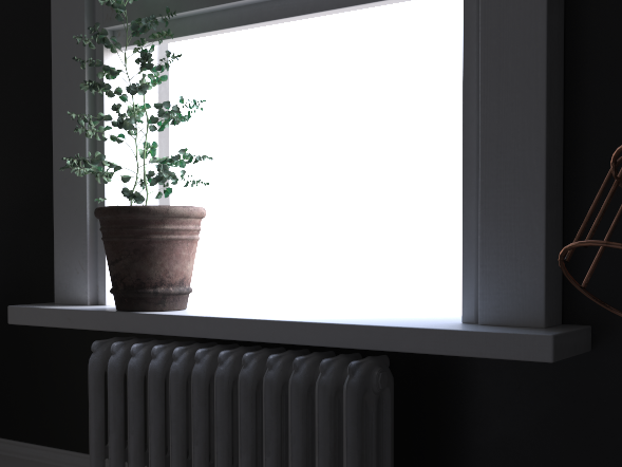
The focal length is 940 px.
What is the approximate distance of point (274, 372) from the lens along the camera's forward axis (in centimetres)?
260

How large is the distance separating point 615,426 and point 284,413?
89 cm

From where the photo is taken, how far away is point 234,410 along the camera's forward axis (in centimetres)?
276

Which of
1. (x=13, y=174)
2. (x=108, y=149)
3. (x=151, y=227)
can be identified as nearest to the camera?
(x=151, y=227)

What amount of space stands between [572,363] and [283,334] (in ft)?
2.59

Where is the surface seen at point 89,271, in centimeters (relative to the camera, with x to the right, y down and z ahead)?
(-80, 13, 333)

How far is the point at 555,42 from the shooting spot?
2490 millimetres

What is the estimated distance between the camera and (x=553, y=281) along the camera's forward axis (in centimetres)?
248

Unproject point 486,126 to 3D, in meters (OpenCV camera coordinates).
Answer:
(0.46, -0.28, 2.52)

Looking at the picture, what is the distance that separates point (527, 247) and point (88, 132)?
5.03 ft

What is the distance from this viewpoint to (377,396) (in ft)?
8.32

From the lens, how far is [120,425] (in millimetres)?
2929

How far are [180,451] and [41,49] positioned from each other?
177 cm

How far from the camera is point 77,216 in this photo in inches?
132

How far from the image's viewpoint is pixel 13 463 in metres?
3.72

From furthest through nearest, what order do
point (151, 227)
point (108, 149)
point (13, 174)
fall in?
point (13, 174) > point (108, 149) > point (151, 227)

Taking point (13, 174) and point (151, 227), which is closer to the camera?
point (151, 227)

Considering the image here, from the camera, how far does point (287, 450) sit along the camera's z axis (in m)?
2.67

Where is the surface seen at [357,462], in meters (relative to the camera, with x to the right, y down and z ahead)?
(0.12, 0.60, 2.45)

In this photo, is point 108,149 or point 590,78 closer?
point 590,78

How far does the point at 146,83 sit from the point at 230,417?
1069mm

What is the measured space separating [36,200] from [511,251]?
2023 millimetres
